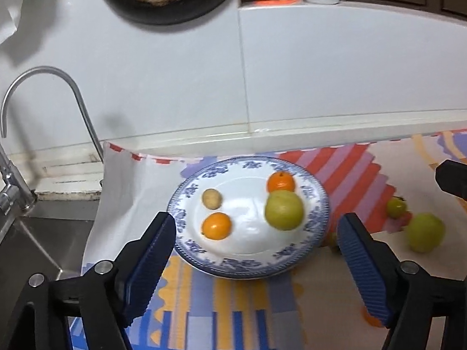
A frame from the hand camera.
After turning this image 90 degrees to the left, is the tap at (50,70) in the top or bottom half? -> Bottom.
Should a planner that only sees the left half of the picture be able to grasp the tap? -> Yes.
